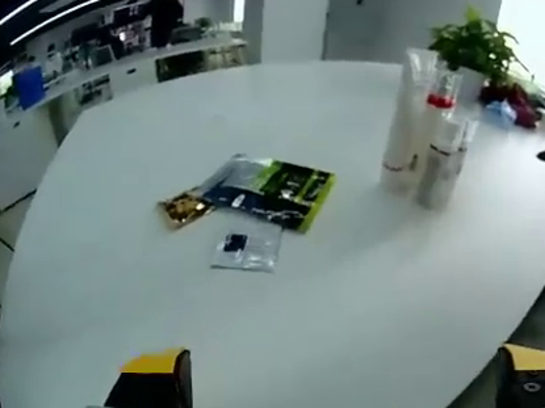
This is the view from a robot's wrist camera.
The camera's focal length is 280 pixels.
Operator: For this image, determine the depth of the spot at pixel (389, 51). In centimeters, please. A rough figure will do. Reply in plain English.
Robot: The distance from the camera to the spot at pixel (389, 51) is 247 centimeters.
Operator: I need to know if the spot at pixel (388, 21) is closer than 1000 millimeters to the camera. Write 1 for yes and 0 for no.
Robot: 0
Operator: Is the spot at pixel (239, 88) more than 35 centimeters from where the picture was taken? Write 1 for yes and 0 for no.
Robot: 1
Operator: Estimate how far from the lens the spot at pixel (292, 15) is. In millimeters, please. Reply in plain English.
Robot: The spot at pixel (292, 15) lies at roughly 2301 millimeters from the camera.
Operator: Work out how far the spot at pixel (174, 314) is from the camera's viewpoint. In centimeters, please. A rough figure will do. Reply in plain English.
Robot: From the viewpoint of this photo, the spot at pixel (174, 314) is 22 centimeters away.
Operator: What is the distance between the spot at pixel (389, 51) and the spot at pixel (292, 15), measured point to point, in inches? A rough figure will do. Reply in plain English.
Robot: The 3D distance between the spot at pixel (389, 51) and the spot at pixel (292, 15) comes to 43 inches.
